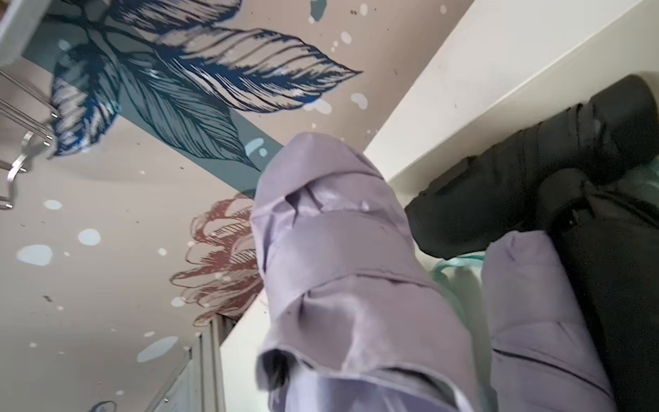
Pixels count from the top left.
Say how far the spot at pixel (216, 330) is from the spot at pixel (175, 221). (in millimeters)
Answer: ~172mm
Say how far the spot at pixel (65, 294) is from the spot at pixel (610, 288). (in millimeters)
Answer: ~601mm
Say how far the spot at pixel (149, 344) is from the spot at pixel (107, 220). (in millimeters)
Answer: ~203mm
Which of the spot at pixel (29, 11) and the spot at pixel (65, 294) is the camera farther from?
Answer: the spot at pixel (65, 294)
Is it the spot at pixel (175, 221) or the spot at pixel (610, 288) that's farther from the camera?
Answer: the spot at pixel (175, 221)
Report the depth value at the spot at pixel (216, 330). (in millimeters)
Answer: ~558mm
